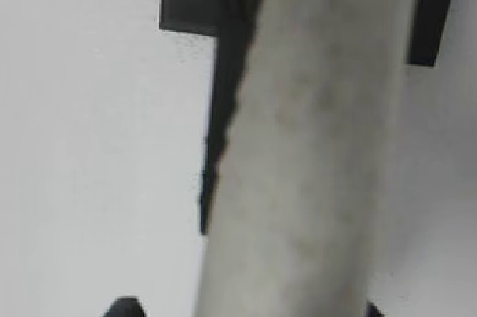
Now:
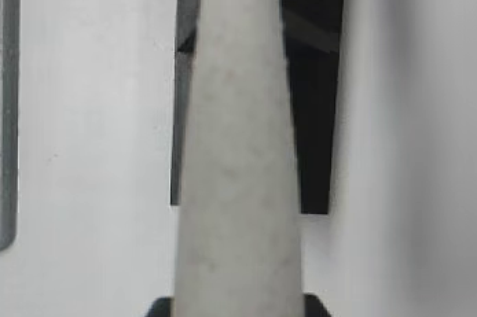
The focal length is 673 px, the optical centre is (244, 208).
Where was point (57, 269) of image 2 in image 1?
out of view
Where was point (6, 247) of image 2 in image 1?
out of view
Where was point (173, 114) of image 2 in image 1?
out of view
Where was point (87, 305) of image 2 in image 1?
[27, 179]
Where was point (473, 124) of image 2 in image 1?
out of view
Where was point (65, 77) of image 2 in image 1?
out of view
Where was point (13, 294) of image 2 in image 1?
out of view
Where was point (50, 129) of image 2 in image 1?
out of view
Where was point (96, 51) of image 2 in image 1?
out of view
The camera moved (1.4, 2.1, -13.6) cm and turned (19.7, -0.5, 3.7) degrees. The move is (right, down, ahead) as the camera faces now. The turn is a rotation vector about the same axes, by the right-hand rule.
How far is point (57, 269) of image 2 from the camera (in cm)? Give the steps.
Same point in image 1: out of view, so can't triangulate
Estimated depth ~ 34.8 cm
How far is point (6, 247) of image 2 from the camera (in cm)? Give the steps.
Same point in image 1: out of view, so can't triangulate
Estimated depth ~ 34.8 cm
